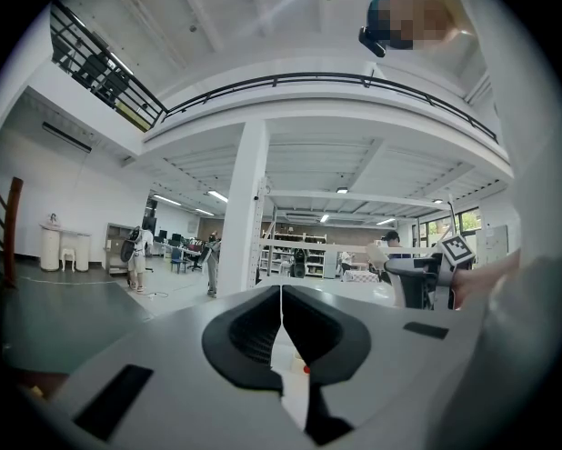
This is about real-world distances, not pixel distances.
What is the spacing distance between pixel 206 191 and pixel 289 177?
7.955 feet

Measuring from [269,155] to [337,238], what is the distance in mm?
3402

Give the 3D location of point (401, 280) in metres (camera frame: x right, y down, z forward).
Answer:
(0.228, 0.107, 0.202)

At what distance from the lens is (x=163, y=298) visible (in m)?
2.079

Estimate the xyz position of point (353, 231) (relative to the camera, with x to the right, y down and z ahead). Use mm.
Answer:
(2404, 222, 4273)

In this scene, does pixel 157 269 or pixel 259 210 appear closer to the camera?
pixel 259 210

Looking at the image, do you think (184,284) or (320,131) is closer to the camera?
(320,131)

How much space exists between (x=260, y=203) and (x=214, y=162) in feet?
6.883

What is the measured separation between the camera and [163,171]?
273.8 centimetres

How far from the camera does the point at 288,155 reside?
2.185m

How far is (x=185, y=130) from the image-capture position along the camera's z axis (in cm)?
142.3

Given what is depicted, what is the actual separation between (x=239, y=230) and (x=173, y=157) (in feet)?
8.849

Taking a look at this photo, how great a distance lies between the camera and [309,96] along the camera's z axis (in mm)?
1101

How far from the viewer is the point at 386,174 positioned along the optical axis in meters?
2.238

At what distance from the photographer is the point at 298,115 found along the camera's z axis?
3.693ft

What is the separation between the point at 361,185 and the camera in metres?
2.875

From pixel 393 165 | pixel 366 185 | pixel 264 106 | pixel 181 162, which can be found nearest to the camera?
pixel 264 106
